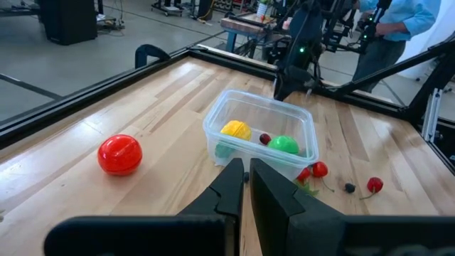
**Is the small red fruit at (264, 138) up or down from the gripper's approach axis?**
down

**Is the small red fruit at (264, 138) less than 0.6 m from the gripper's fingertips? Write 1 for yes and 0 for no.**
1

